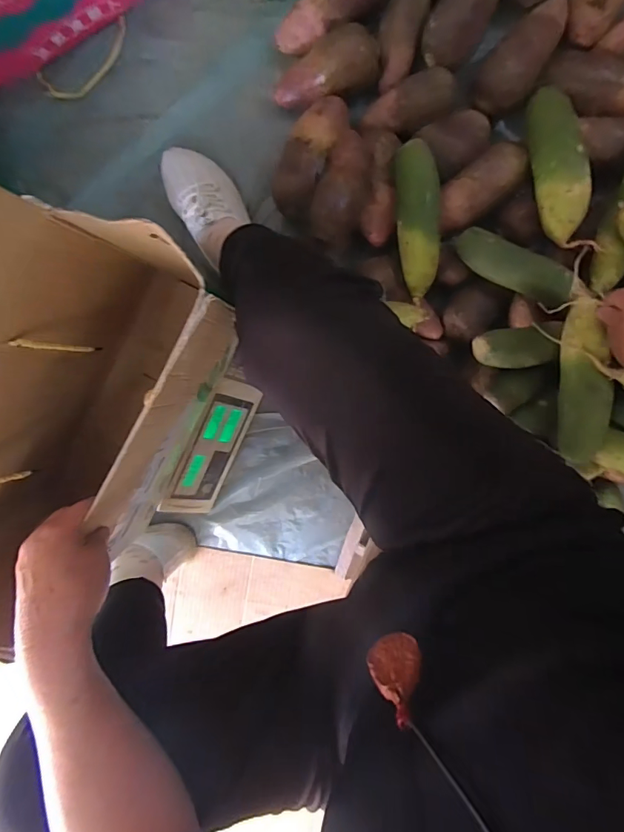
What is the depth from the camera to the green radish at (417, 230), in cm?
57.2
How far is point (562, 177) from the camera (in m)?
0.529
